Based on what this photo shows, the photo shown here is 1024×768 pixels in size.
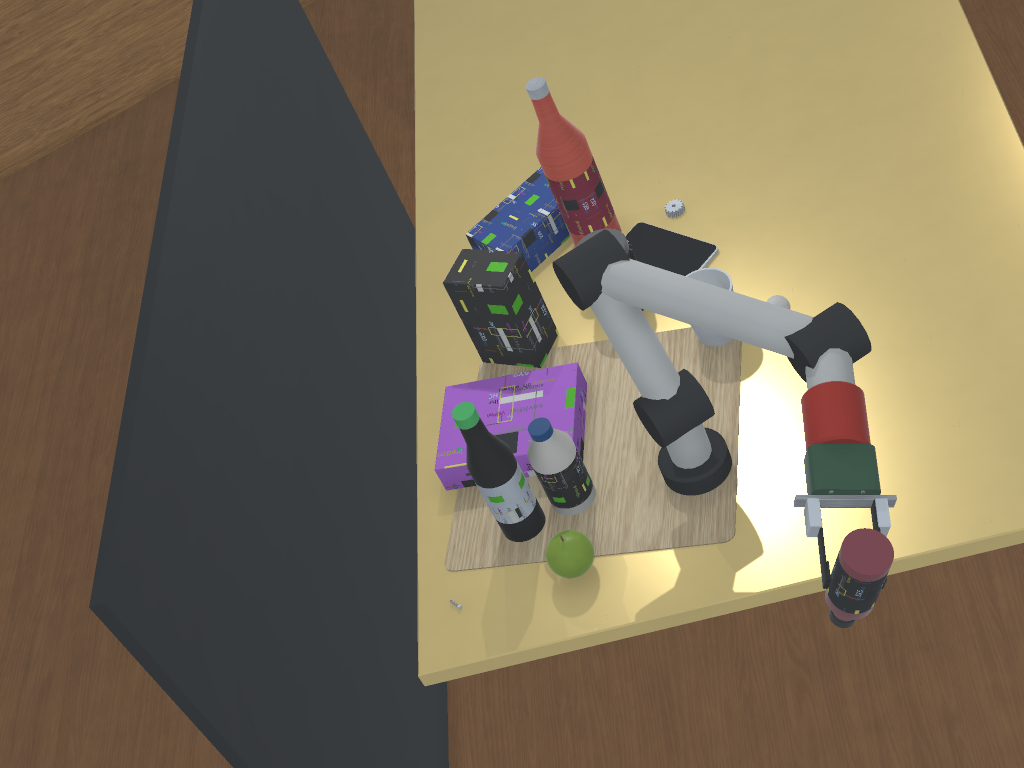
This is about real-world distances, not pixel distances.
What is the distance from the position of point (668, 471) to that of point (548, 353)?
0.346 m

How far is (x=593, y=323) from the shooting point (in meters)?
2.357

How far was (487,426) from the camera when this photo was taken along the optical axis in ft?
7.276

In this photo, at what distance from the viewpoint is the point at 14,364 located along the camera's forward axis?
168.73 inches

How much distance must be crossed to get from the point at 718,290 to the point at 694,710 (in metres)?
1.207

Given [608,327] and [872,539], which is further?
[608,327]

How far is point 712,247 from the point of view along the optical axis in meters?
2.369

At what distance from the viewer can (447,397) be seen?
2283mm

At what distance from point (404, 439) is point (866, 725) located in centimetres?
107.9

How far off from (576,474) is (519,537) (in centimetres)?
11.7

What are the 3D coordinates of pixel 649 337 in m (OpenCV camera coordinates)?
(0.168, -0.057, 1.976)

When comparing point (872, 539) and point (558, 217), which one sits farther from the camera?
point (558, 217)

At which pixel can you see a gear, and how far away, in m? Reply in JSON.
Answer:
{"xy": [674, 208], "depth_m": 2.449}

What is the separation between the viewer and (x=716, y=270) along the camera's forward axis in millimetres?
2218

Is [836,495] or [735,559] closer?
[836,495]

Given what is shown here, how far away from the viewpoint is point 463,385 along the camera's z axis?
228.9 cm

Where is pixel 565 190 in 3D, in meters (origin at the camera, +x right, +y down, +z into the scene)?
(0.078, -0.283, 2.371)

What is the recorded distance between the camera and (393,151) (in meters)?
4.359
